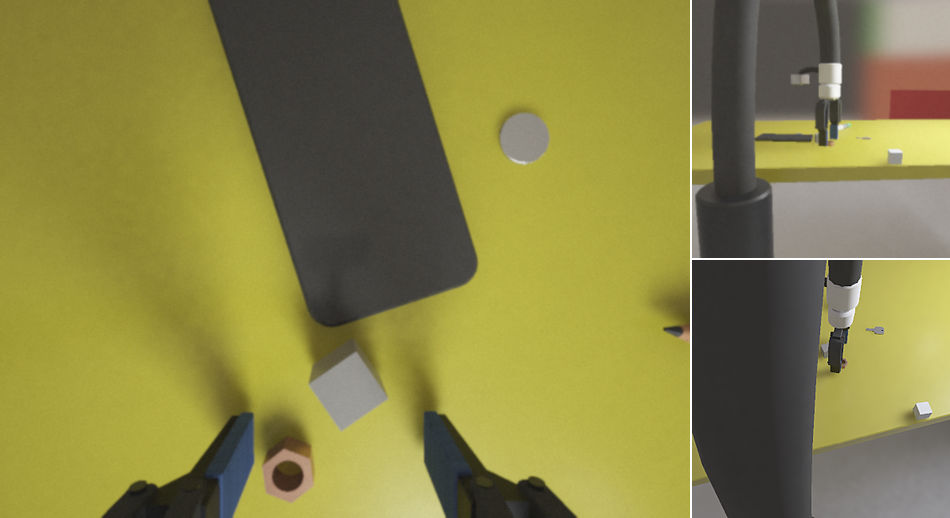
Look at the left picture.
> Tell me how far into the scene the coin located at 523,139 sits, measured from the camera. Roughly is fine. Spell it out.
Fifteen centimetres
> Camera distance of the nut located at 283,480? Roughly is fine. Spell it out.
Fourteen centimetres
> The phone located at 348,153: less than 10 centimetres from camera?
No
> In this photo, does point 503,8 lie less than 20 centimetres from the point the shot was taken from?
Yes
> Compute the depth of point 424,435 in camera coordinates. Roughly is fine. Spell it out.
Fourteen centimetres
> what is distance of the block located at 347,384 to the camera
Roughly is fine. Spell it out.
Thirteen centimetres
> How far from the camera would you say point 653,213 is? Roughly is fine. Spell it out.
Fifteen centimetres
